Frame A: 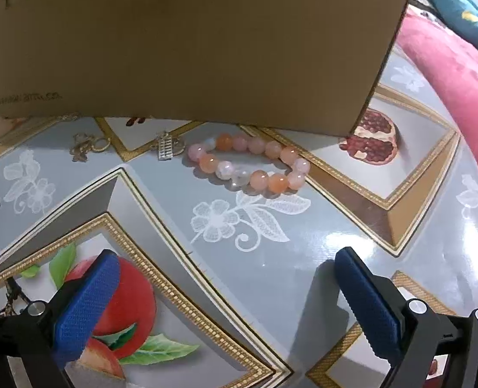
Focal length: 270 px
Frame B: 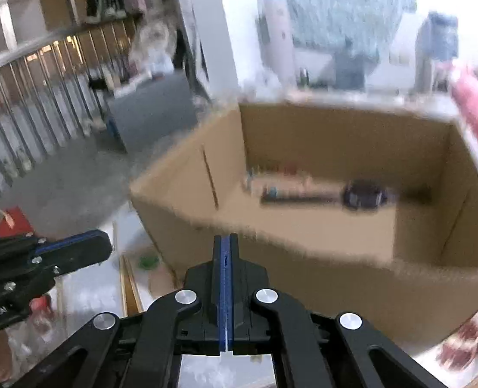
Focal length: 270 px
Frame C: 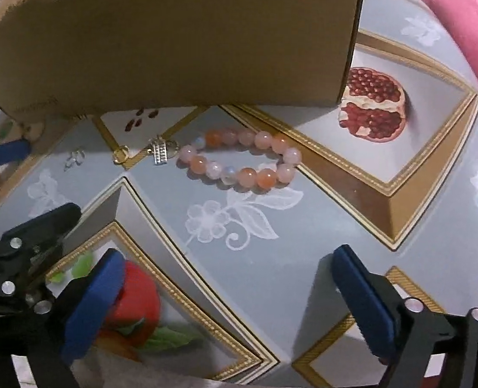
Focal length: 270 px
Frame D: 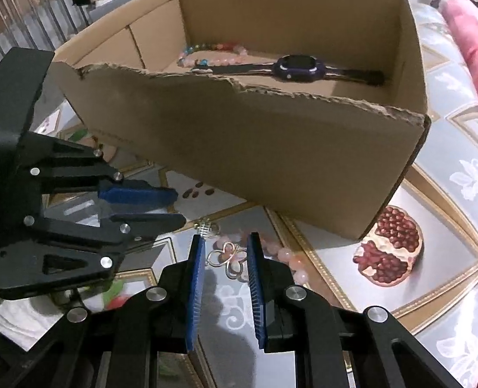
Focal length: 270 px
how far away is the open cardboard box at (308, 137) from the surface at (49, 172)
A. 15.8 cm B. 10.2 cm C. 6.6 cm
A.
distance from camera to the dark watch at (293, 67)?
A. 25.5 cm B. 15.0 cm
A.
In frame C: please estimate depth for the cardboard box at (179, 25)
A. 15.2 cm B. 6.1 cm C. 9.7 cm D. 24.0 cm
C.
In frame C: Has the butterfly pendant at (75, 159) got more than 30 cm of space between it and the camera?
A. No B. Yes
A.
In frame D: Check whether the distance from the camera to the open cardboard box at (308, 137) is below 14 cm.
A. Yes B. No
A.
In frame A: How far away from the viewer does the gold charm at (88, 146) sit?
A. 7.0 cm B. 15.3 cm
B.
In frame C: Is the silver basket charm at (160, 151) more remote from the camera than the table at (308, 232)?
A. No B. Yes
B.
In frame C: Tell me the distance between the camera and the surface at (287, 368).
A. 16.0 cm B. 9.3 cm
B.
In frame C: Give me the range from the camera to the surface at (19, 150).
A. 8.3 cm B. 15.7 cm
B.
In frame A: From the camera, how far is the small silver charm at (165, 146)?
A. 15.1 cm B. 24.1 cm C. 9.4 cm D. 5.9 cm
A.
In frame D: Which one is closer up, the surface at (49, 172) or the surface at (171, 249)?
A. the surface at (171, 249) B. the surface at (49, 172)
B.
